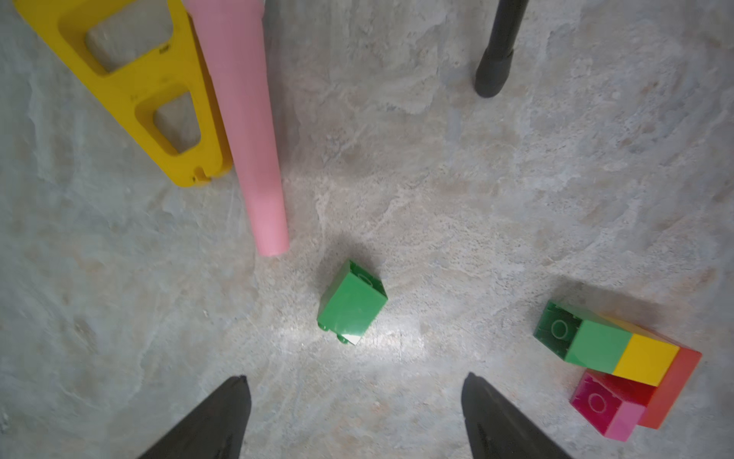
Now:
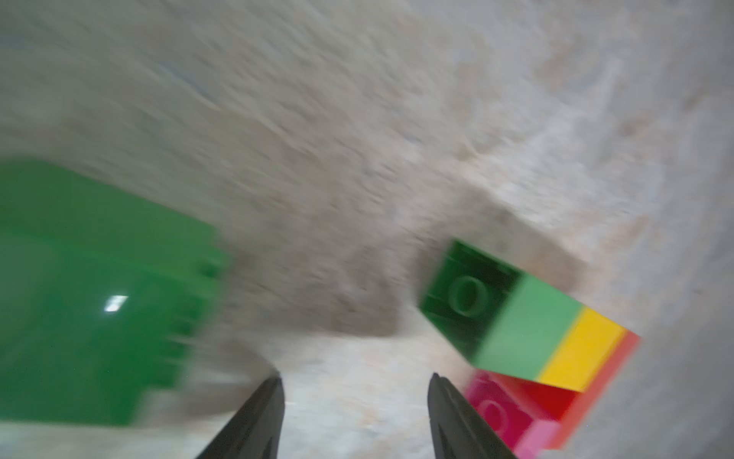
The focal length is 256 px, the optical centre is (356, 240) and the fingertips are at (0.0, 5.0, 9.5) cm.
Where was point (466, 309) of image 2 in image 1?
[561, 336]
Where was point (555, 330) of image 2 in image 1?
[615, 346]
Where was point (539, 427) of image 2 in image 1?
[626, 406]
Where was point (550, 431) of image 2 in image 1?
[640, 412]
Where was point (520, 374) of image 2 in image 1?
[602, 370]
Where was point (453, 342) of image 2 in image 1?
[554, 351]
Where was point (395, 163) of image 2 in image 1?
[513, 273]
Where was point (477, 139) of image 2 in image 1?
[553, 255]
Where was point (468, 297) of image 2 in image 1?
[561, 330]
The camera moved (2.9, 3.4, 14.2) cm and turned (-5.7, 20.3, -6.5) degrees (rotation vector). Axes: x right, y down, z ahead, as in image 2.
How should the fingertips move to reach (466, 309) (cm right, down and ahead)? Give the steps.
In image 1: (561, 336)
Lens distortion: small
Corrected for the turn = (561, 336) rotated by (5.7, -20.3, 6.5) degrees = (430, 308)
Parallax in x = 430 − 466 = -36 px
Pixels from centre = 430 − 356 = 74 px
Depth = (focal length × move right − pixels from centre × move ahead) ÷ parallax = (256 × 2.9 − 74 × 14.2) ÷ (-36) = (742.4 − 1050.8) ÷ (-36) = -308.4 ÷ (-36) = 8.6 cm
Right of the camera ≈ 3.7 cm
Down from the camera ≈ 2.1 cm
From the fingertips = (right, down, depth) − fingertips = (3.7, 2.1, 8.6) − (0.0, 5.0, 9.5) = (3.7, -2.9, -0.9) cm
Is that point where the fingertips would close? no
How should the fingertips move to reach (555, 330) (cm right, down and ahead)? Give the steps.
In image 1: (615, 346)
Lens distortion: small
Corrected for the turn = (615, 346) rotated by (5.7, -20.3, 6.5) degrees = (463, 315)
Parallax in x = 463 − 555 = -92 px
Pixels from centre = 463 − 356 = 107 px
Depth = (focal length × move right − pixels from centre × move ahead) ÷ parallax = (256 × 2.9 − 107 × 14.2) ÷ (-92) = (742.4 − 1519.4) ÷ (-92) = -777 ÷ (-92) = 8.4 cm
Right of the camera ≈ 6.6 cm
Down from the camera ≈ 2.8 cm
From the fingertips = (right, down, depth) − fingertips = (6.6, 2.8, 8.4) − (0.0, 5.0, 9.5) = (6.6, -2.2, -1.1) cm
Is that point where the fingertips would close? no
